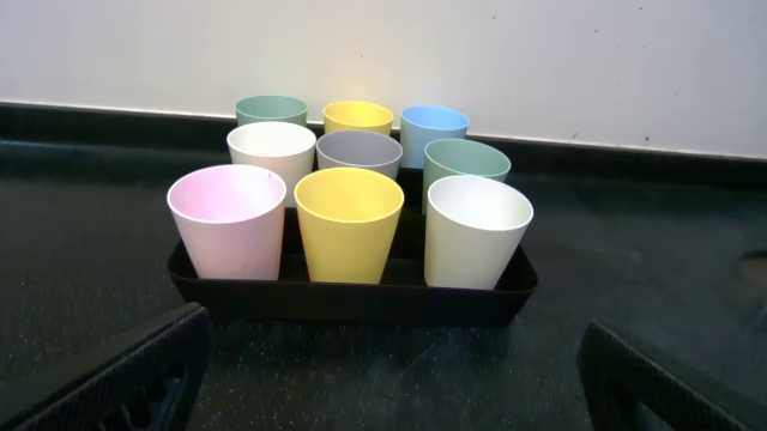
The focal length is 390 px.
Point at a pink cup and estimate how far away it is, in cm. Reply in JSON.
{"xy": [228, 198], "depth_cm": 27.8}
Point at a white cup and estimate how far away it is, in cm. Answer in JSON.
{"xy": [477, 211], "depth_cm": 31.0}
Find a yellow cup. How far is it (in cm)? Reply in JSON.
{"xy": [350, 198], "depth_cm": 30.1}
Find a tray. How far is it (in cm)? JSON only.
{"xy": [398, 301], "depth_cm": 26.5}
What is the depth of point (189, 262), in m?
0.276
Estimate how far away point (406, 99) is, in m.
0.474
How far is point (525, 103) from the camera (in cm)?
48.1
